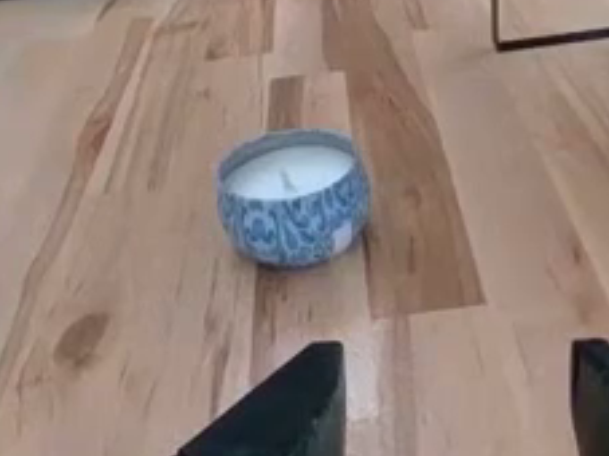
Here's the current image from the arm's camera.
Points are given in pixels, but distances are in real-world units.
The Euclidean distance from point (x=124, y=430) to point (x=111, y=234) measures 12.5 cm.
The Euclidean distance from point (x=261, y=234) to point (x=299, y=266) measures 2.5 cm.
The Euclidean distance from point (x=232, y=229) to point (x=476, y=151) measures 13.3 cm.
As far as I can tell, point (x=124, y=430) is 29.9 cm from the camera.
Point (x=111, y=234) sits 40.3 cm from the camera.
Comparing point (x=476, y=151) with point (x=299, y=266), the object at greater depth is point (x=476, y=151).
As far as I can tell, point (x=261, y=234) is 34.7 cm from the camera.
